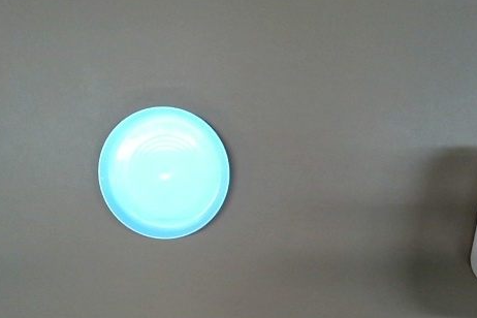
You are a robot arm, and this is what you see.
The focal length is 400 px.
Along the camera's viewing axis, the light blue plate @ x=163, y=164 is 57.4 centimetres out.
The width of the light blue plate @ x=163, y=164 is 18.5 centimetres.
